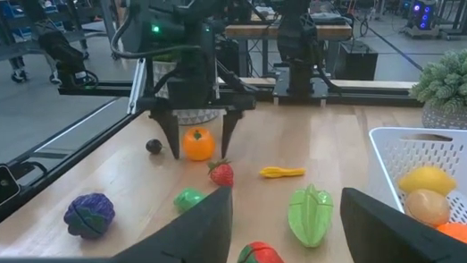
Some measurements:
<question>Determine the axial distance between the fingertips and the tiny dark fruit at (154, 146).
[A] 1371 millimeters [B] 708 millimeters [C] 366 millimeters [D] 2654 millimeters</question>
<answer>[C]</answer>
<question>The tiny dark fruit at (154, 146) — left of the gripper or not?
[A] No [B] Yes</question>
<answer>[B]</answer>
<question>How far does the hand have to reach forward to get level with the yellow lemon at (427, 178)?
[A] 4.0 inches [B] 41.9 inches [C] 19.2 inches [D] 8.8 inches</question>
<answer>[D]</answer>
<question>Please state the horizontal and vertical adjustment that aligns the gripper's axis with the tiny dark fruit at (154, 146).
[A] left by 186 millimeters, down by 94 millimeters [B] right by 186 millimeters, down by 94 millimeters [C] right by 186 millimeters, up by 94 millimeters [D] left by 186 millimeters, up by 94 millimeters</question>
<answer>[A]</answer>
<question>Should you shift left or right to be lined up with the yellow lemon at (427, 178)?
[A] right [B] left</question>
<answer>[A]</answer>
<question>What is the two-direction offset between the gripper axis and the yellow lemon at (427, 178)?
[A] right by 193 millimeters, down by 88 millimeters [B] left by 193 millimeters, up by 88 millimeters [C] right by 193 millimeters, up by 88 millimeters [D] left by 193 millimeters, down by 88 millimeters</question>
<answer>[A]</answer>
